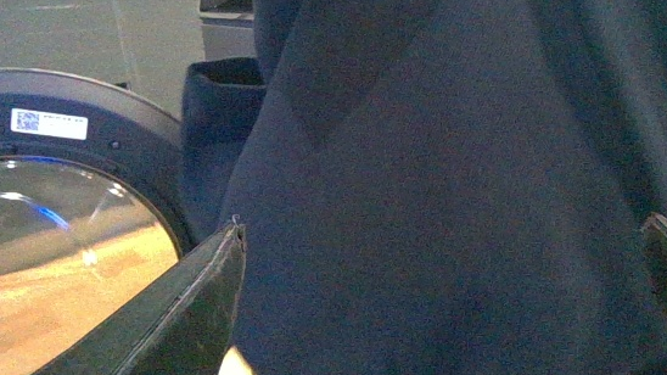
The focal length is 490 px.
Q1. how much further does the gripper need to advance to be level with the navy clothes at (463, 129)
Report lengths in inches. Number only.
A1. 2.4

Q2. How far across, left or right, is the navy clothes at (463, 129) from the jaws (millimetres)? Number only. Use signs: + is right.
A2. +16

